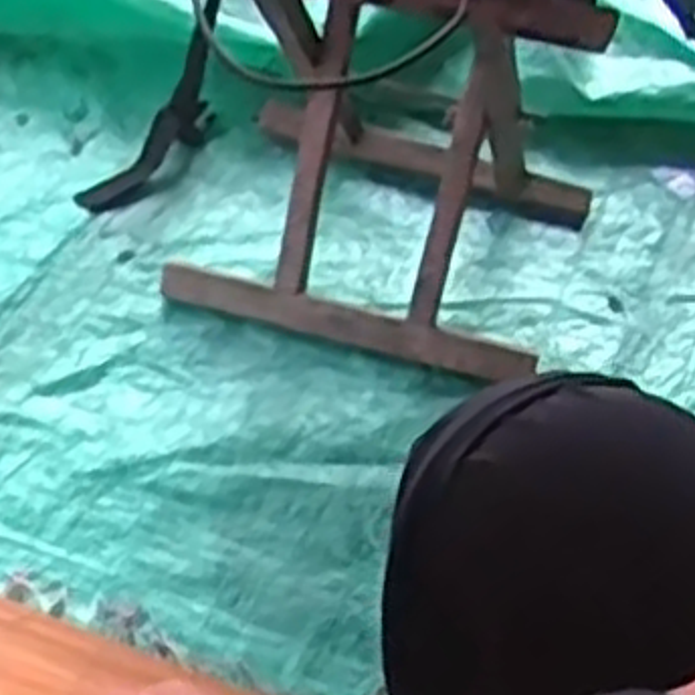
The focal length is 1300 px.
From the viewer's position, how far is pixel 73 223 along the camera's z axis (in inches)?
44.22

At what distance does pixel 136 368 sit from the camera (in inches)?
39.81

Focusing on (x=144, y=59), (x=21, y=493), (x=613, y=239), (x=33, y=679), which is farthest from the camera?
(x=144, y=59)

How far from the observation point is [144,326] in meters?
1.041

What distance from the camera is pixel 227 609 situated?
33.63 inches

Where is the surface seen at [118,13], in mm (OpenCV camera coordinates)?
(-207, -301, 1208)

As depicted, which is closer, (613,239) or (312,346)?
(312,346)

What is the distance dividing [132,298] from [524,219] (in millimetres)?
355

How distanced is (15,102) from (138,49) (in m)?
0.133

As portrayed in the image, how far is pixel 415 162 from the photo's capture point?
120.6cm

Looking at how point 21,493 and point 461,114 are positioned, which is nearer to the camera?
point 21,493

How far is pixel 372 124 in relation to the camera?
4.097 feet

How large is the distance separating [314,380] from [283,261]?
102 millimetres

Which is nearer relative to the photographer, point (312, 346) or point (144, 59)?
point (312, 346)

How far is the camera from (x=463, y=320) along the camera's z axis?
41.69 inches

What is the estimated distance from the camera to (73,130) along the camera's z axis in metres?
1.207

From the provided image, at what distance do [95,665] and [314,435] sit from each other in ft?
0.809

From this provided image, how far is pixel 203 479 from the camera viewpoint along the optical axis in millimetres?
920

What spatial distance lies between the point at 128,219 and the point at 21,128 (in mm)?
162

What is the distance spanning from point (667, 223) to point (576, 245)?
0.278 feet

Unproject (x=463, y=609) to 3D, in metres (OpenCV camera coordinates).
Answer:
(0.036, 0.080, 0.393)

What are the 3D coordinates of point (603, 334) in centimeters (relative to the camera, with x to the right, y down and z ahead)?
(20.8, -1.0, 106.3)

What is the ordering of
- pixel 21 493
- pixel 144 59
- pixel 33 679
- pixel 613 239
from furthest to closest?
pixel 144 59, pixel 613 239, pixel 21 493, pixel 33 679
